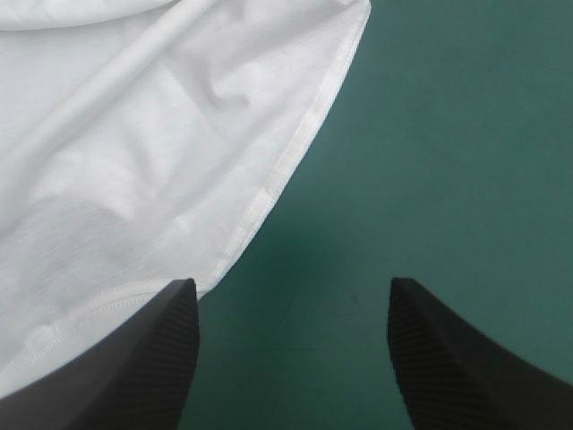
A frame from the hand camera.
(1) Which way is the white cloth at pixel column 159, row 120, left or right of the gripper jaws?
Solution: left
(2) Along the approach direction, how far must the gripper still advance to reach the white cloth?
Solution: 0.134 metres
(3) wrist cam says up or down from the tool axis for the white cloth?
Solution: up
